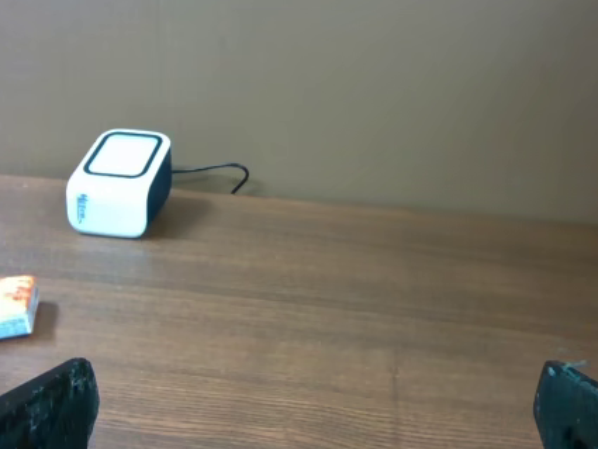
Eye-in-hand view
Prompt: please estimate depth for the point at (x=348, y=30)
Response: The point at (x=348, y=30) sits about 0.547 m away.

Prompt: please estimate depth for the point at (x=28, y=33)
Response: The point at (x=28, y=33) sits about 0.576 m away.

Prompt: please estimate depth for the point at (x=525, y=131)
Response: The point at (x=525, y=131) sits about 0.584 m away.

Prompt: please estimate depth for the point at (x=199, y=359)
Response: The point at (x=199, y=359) sits about 0.355 m away.

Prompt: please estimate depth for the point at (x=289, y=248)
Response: The point at (x=289, y=248) sits about 0.516 m away.

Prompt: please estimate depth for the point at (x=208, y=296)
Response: The point at (x=208, y=296) sits about 0.427 m away.

